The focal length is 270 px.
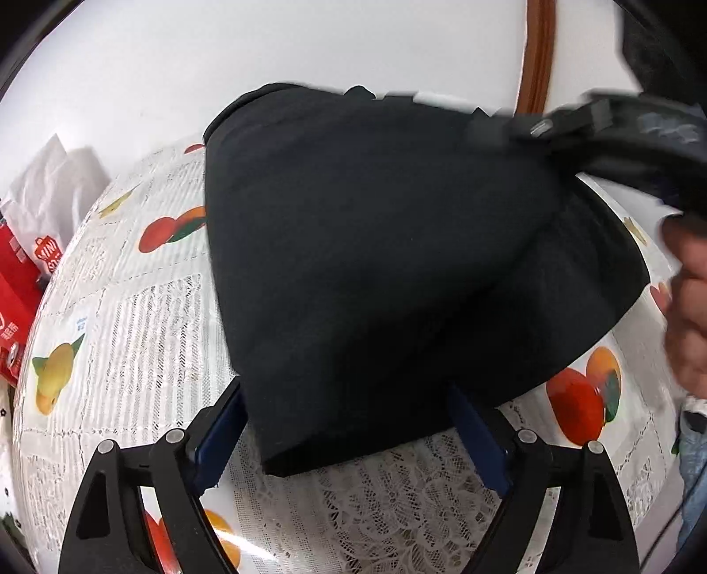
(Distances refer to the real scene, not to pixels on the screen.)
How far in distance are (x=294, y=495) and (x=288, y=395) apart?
0.04 metres

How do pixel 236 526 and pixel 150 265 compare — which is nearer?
pixel 236 526

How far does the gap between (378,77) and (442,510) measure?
614 millimetres

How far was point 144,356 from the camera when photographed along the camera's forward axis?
0.417ft

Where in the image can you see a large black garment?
[376,247]

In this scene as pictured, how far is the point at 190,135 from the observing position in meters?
0.38

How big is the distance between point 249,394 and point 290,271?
0.05 metres

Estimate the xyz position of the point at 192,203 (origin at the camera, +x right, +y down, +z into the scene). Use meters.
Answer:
(-0.159, -0.103, 0.225)

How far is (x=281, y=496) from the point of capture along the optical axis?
90 mm

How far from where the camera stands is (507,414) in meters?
0.11

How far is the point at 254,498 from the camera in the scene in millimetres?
88

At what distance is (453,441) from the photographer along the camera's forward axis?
10.4 centimetres

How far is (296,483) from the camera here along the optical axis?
9.4cm

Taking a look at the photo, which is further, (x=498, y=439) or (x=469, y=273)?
(x=469, y=273)

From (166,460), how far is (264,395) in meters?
0.05

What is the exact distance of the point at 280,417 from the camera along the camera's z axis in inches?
3.75

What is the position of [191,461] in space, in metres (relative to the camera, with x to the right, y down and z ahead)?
(-0.046, 0.045, 0.059)

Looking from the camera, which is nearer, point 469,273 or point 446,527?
point 446,527

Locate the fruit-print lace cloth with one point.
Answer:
(146, 318)
